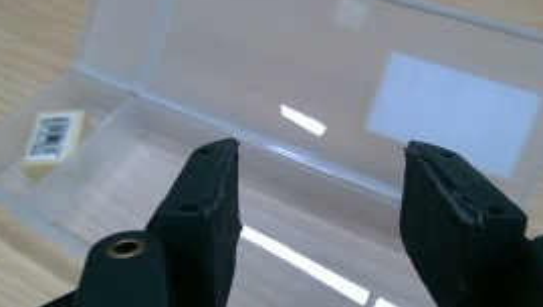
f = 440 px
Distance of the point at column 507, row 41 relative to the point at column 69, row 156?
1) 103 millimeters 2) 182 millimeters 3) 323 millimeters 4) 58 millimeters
2
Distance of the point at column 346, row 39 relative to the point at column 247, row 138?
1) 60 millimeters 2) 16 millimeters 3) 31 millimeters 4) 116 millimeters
1
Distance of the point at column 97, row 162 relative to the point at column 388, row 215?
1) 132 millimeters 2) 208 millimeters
1
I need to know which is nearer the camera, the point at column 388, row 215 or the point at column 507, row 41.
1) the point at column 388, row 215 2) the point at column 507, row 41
2
